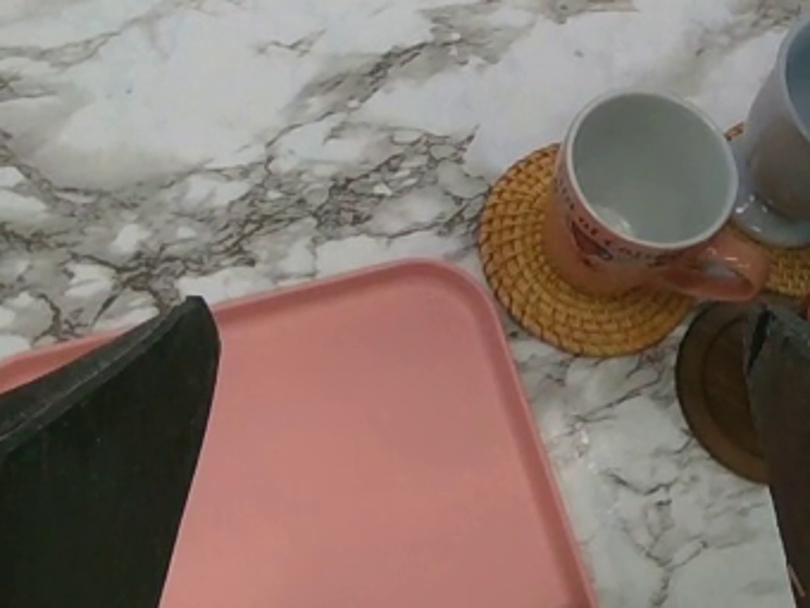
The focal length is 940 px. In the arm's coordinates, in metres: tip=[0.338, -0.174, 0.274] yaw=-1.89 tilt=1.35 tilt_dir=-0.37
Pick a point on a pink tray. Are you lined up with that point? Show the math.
Pink tray: pixel (377, 542)
Where the gripper would land if lowered vertically: (376, 543)
Error right in the image ≈ 0.001 m
Error up in the image ≈ 0.000 m
Image right, in the arm's axes = (cos(yaw), sin(yaw)) = (cos(-1.89), sin(-1.89)) = (-0.314, -0.949)
Image up, in the arm's axes = (-sin(yaw), cos(yaw)) = (0.949, -0.314)
Move = error right × image right + error up × image up = 0.001 × (-0.314, -0.949) + 0.000 × (0.949, -0.314) = (0.000, -0.001) m
Target = tip + move = (0.338, -0.174) + (0.000, -0.001) = (0.338, -0.175) m
Length of the move = √(0.000² + (-0.001)²) = 0.001 m
Lined up (within 0.02 m)? 0.001 < 0.02, so yes
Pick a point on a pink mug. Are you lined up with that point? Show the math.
Pink mug: pixel (646, 177)
Where the gripper would land if lowered vertically: (376, 543)
Error right in the image ≈ 0.099 m
Error up in the image ≈ 0.139 m
Image right, in the arm's axes = (cos(yaw), sin(yaw)) = (cos(-1.89), sin(-1.89)) = (-0.314, -0.949)
Image up, in the arm's axes = (-sin(yaw), cos(yaw)) = (0.949, -0.314)
Move = error right × image right + error up × image up = 0.099 × (-0.314, -0.949) + 0.139 × (0.949, -0.314) = (0.101, -0.138) m
Target = tip + move = (0.338, -0.174) + (0.101, -0.138) = (0.439, -0.312) m
Length of the move = √(0.101² + (-0.138)²) = 0.171 m
Lined up (within 0.02 m)? 0.171 ≥ 0.02, so no
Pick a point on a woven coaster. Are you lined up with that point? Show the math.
Woven coaster: pixel (584, 323)
Where the gripper would land if lowered vertically: (376, 543)
Error right in the image ≈ 0.087 m
Error up in the image ≈ 0.096 m
Image right, in the arm's axes = (cos(yaw), sin(yaw)) = (cos(-1.89), sin(-1.89)) = (-0.314, -0.949)
Image up, in the arm's axes = (-sin(yaw), cos(yaw)) = (0.949, -0.314)
Move = error right × image right + error up × image up = 0.087 × (-0.314, -0.949) + 0.096 × (0.949, -0.314) = (0.064, -0.113) m
Target = tip + move = (0.338, -0.174) + (0.064, -0.113) = (0.402, -0.287) m
Length of the move = √(0.064² + (-0.113)²) = 0.130 m
Lined up (within 0.02 m)? 0.130 ≥ 0.02, so no
